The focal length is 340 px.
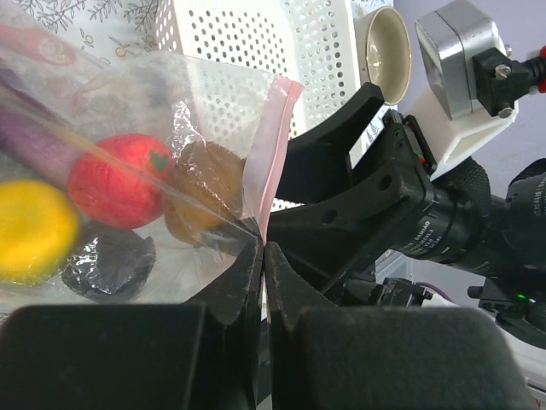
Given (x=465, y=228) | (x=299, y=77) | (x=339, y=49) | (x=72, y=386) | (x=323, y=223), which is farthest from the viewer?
(x=299, y=77)

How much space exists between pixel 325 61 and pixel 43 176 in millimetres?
349

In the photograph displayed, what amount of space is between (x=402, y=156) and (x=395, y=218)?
37mm

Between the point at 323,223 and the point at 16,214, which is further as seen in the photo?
the point at 16,214

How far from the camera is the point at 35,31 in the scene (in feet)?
0.84

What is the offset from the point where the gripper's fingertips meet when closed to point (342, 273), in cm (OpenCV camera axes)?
(4.5, 1.9, 4.0)

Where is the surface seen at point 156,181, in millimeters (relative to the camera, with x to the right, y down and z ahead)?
(-72, -17, 219)

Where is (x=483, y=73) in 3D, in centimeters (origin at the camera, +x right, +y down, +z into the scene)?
(9.0, -5.6, 13.7)

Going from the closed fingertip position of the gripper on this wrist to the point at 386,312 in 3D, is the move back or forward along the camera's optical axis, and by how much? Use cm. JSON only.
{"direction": "back", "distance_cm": 11.6}

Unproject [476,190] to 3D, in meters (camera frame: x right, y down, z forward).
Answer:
(0.122, -0.010, 0.193)

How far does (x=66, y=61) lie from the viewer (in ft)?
0.89

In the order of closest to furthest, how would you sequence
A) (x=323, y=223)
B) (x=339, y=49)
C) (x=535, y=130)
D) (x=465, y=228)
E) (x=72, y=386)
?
(x=72, y=386), (x=323, y=223), (x=465, y=228), (x=339, y=49), (x=535, y=130)

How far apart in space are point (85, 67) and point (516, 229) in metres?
0.33

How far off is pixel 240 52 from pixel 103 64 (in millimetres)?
157

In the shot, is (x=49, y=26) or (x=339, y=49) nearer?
(x=49, y=26)

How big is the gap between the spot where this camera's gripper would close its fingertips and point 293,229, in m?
0.04

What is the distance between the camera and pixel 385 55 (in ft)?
1.86

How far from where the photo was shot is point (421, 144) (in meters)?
0.18

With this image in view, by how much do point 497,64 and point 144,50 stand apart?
0.29 meters

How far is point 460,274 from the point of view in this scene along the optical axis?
2.433ft

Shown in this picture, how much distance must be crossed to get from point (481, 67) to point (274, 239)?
12.7cm

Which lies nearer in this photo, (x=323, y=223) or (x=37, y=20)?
(x=323, y=223)

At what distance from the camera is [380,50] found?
0.56 m

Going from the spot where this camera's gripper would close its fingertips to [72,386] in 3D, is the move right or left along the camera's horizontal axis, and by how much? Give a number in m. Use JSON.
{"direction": "left", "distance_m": 0.016}

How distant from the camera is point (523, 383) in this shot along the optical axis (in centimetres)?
3.0

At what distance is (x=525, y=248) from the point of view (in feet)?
0.60

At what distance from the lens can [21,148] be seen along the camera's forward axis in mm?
220
